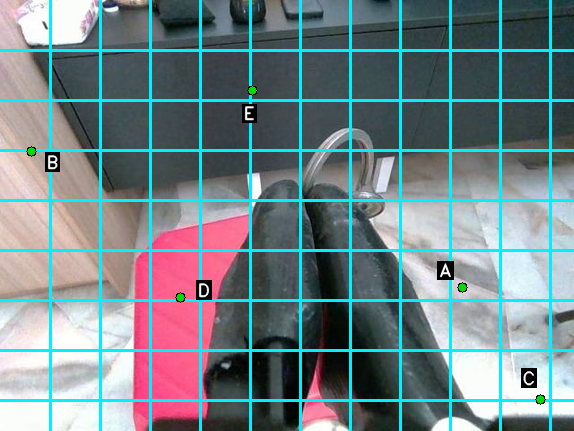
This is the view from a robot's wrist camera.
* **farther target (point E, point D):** point E
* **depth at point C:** 68.2 centimetres
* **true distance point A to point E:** 65.6 centimetres
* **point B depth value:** 52.7 centimetres
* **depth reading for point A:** 84.3 centimetres
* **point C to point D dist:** 72.7 centimetres
